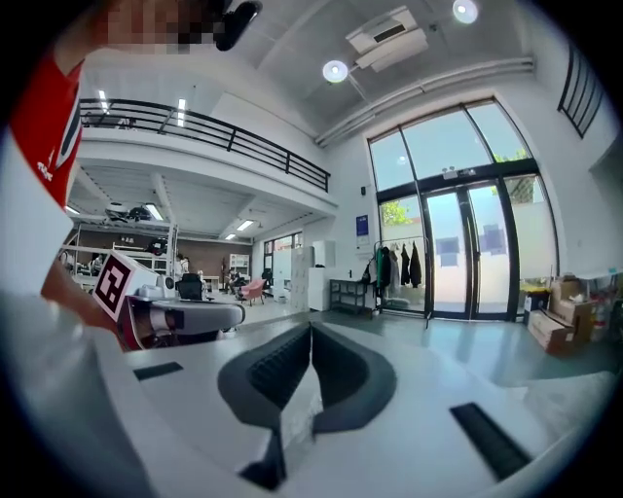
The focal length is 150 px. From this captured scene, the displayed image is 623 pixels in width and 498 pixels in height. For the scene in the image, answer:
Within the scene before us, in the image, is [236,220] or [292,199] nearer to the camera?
[292,199]

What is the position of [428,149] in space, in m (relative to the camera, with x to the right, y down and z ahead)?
(2.481, -2.174, 2.306)

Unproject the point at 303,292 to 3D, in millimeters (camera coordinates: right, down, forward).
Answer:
(-284, 1154, 3891)

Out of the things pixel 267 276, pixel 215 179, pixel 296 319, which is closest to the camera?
pixel 215 179

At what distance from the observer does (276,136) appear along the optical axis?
300.6 centimetres

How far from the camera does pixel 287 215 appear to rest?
438.7 cm

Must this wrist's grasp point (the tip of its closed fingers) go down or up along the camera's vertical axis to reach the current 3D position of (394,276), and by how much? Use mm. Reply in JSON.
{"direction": "down", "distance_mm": 419}

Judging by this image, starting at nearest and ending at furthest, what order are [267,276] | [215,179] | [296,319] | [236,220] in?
[215,179] → [296,319] → [236,220] → [267,276]

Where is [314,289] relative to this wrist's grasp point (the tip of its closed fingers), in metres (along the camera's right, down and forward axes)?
(0.036, 0.880, 3.282)

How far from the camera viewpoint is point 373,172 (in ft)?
10.421

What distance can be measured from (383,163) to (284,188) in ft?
8.053

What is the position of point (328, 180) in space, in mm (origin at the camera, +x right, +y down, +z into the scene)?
(421, -1973, 3918)

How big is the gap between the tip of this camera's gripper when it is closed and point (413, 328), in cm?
274.8

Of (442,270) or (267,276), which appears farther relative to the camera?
(267,276)

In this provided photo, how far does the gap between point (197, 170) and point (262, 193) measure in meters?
1.180

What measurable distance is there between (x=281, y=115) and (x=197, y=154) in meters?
2.717

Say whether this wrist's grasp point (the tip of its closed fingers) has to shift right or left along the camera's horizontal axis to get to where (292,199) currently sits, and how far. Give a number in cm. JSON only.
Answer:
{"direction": "left", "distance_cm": 42.1}

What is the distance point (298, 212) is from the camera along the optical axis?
4163 millimetres

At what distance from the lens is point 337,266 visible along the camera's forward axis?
11.507ft

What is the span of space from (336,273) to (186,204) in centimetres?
428.7

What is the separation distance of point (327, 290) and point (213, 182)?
3.129m

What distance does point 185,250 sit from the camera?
17.443 feet

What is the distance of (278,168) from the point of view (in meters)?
2.894

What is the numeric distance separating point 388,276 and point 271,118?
462.0 centimetres

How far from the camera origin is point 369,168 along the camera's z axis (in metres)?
3.086

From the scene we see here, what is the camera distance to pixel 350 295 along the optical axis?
2.996 m
